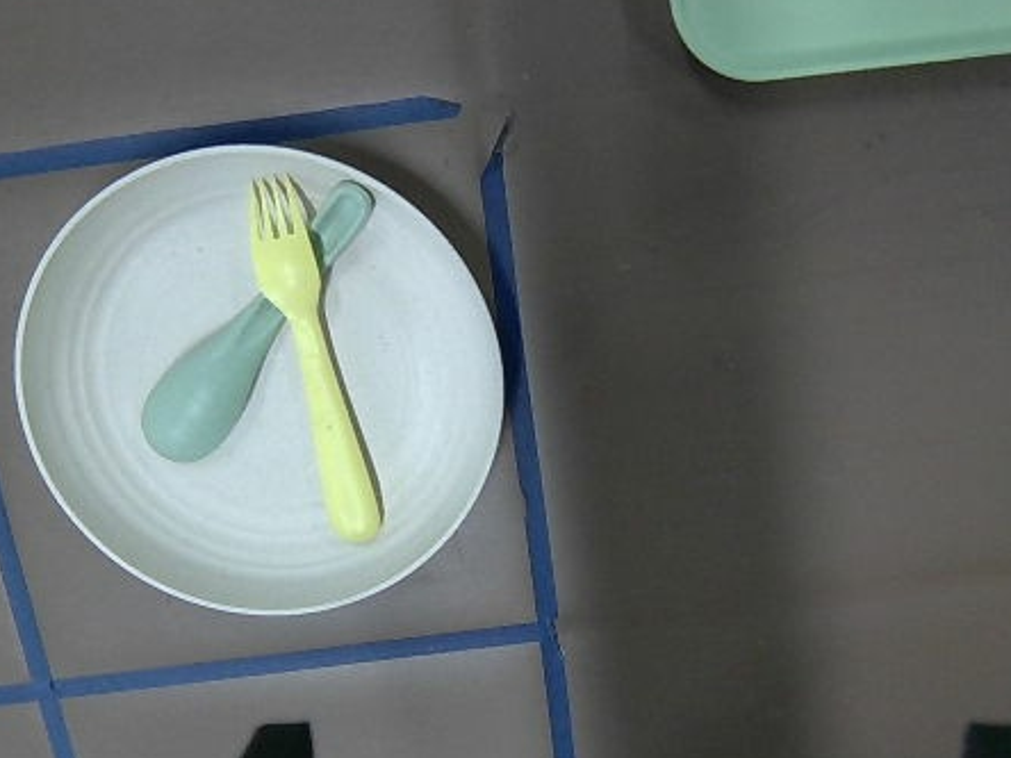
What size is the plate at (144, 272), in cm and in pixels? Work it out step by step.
Physical span ~ 20.3 cm
Opposite edges: (17, 380), (502, 380)
Span in the image = 502 - 17 = 485 px
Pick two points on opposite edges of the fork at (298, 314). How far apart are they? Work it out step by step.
Physical span ~ 15.9 cm
Opposite edges: (264, 178), (355, 540)
Span in the image = sqrt((355 - 264)**2 + (540 - 178)**2) = 373 px
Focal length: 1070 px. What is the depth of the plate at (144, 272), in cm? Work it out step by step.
Distance = focal length * physical span / span in the image = 1070 * 20.3 / 485 = 44.8 cm
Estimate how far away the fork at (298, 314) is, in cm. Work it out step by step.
Distance = focal length * physical span / span in the image = 1070 * 15.9 / 373 = 45.6 cm
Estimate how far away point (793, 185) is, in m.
0.445
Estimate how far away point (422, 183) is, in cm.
44.6
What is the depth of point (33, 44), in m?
0.428
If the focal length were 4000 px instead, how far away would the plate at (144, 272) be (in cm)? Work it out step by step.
Distance = focal length * physical span / span in the image = 4000 * 20.3 / 485 = 167.4 cm
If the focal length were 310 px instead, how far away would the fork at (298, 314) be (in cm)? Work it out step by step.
Distance = focal length * physical span / span in the image = 310 * 15.9 / 373 = 13.2 cm
